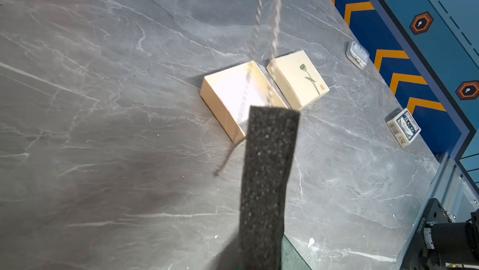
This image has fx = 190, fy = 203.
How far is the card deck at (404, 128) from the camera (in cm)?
42.4
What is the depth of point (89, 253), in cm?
15.7
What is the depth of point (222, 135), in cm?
25.0
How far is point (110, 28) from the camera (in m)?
0.229
